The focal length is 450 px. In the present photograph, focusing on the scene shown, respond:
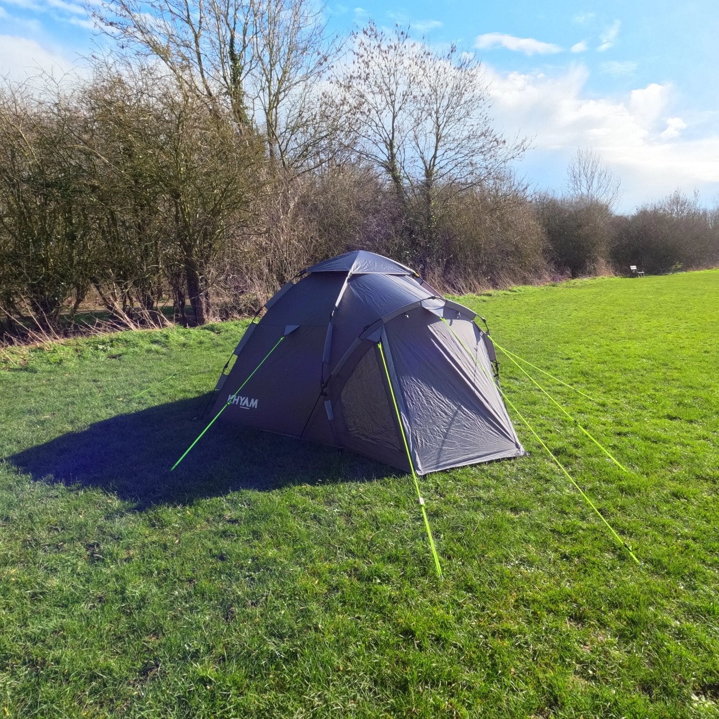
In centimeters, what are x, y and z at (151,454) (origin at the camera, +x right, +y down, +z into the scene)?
(-199, 91, 436)

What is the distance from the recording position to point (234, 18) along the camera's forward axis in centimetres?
1346

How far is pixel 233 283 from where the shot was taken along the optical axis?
38.6ft

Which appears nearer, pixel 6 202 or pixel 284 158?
pixel 6 202

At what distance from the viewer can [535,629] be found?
2.36m

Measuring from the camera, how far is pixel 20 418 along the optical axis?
17.2 feet

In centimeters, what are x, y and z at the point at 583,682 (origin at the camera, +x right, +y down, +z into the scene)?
(103, 148, 209)

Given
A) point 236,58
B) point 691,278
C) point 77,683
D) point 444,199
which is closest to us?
point 77,683

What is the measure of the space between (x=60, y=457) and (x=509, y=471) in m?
4.16

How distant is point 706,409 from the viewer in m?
5.29

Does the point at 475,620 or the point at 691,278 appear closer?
the point at 475,620

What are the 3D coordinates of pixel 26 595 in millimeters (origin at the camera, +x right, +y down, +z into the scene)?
(-1914, 1355, 2611)

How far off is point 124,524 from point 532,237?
22.8m

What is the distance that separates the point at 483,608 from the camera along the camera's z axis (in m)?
2.51

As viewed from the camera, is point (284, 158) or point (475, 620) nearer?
point (475, 620)

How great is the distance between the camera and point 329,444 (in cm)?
437

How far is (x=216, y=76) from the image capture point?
1327cm

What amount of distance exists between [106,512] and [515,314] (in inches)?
447

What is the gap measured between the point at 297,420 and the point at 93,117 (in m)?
8.38

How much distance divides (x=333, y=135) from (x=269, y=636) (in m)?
15.7

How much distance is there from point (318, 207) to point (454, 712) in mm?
14271

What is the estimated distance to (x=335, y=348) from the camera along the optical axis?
4.35 m

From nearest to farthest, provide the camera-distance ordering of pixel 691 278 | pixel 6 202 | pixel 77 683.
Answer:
pixel 77 683 → pixel 6 202 → pixel 691 278
